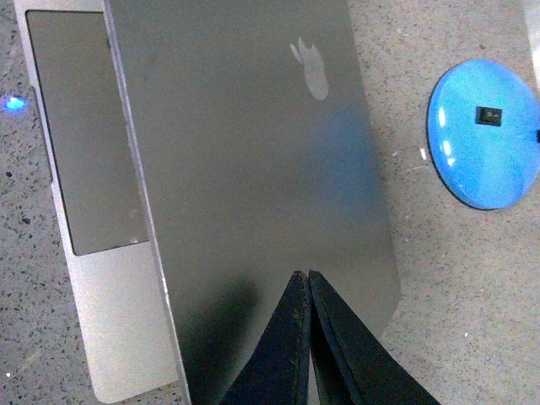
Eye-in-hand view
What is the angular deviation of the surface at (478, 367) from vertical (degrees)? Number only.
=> 90
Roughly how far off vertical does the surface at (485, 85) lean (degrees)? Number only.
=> 71
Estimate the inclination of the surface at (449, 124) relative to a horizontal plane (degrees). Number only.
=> 28
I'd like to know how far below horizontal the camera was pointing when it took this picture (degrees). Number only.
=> 67
